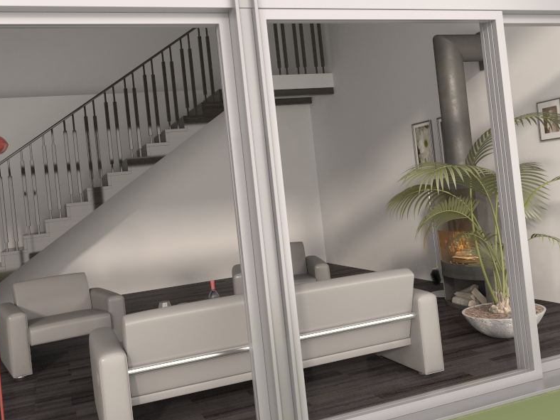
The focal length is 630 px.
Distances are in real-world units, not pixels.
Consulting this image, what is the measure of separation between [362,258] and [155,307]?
3.13 m

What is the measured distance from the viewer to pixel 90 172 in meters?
8.40

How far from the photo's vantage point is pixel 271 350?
312 cm

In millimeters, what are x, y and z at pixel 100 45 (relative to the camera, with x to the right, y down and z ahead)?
(-2962, -2723, 10363)

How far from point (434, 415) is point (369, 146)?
18.8ft

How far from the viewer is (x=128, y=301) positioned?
872 cm

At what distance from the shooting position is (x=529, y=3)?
3.73 m

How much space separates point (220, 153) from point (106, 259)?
7.75 feet

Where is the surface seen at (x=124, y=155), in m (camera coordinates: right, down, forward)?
(-2.34, -0.82, 9.51)

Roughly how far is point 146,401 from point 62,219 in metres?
5.24

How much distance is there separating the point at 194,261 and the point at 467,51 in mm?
5543

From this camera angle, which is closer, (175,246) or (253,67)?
(253,67)

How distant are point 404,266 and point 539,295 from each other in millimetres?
2435

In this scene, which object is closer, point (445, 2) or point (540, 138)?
point (445, 2)

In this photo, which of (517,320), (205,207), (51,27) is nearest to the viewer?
(51,27)

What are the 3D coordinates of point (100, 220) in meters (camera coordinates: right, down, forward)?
(-2.65, 0.15, 9.39)

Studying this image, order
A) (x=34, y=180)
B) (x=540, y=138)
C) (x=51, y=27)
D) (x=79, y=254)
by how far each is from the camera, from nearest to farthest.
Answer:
(x=51, y=27) → (x=540, y=138) → (x=34, y=180) → (x=79, y=254)

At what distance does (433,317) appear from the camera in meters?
4.03

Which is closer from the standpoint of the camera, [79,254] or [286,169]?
[79,254]

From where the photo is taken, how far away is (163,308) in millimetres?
3517

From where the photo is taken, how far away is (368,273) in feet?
13.0

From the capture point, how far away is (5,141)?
149 inches

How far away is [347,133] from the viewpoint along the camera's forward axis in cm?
935
